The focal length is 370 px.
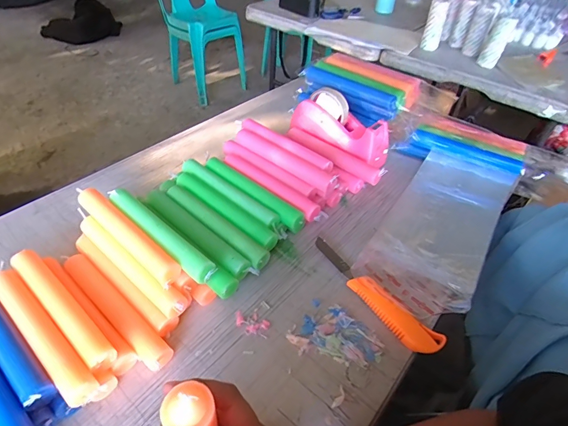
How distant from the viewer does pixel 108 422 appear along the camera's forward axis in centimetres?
36.9

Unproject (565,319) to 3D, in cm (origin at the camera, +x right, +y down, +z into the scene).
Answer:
(35.9, 13.6, 46.9)

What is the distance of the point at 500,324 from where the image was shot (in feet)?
1.888

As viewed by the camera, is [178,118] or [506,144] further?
[178,118]

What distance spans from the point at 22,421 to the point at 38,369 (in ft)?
0.153

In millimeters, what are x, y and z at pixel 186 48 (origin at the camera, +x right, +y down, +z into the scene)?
(-627, -1059, 2362)

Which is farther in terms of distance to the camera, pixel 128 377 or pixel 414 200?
pixel 414 200

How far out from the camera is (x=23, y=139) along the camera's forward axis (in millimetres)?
1906

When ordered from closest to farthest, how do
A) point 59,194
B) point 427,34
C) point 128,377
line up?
point 128,377 < point 59,194 < point 427,34

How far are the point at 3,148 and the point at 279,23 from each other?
153.3cm

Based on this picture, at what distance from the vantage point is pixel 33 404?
13.30 inches

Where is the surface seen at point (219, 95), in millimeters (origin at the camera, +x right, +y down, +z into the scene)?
(-382, -699, 2188)

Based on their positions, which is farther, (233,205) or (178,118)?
(178,118)

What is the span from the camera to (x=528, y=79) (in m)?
1.021

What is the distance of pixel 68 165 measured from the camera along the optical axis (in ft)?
5.901

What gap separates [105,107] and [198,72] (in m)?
0.618

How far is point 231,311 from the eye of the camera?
465 mm

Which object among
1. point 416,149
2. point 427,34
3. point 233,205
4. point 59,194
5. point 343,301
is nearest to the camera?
point 343,301

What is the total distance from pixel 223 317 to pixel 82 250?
8.54 inches

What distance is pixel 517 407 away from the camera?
0.303 m

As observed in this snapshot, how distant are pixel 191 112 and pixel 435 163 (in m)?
1.794

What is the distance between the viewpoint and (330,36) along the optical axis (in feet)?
3.874
